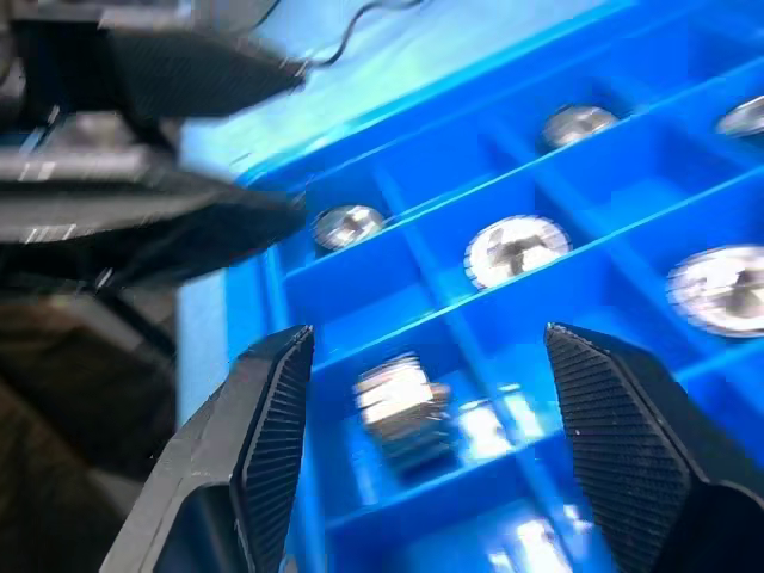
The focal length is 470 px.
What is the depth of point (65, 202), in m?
0.07
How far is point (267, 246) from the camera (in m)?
0.09
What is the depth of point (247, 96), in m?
0.13
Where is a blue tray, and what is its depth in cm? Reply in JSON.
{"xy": [657, 190], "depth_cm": 19.4}
